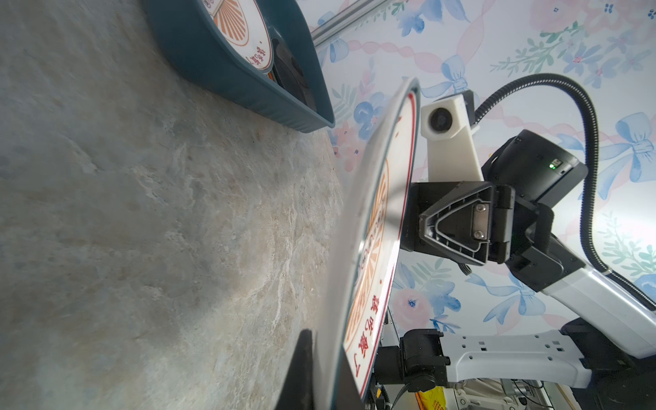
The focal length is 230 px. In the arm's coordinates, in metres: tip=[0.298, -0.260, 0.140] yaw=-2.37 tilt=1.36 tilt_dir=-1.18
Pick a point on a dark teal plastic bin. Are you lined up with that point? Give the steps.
Dark teal plastic bin: at (194, 46)
Spot straight below the gripper: (138, 366)
Error right in the image ~ -0.081 m (as if seen from straight overhead; perspective puts the point's pixel right of the landing spot)
Error up in the image ~ 0.215 m
Image right, in the arm's axes = (cos(yaw), sin(yaw)) = (cos(-2.37), sin(-2.37)) = (-0.717, -0.697)
Image up, in the arm's axes = (-sin(yaw), cos(yaw)) = (0.697, -0.717)
Move = error right * image right + error up * image up = -0.081 * (-0.717, -0.697) + 0.215 * (0.697, -0.717) = (0.208, -0.098) m
Target = tip + move = (0.298, -0.260) + (0.208, -0.098) = (0.506, -0.358) m
Distance to move = sqrt(0.208**2 + (-0.098)**2) = 0.230 m
Lined up (within 0.02 m)? 0.230 >= 0.02, so no
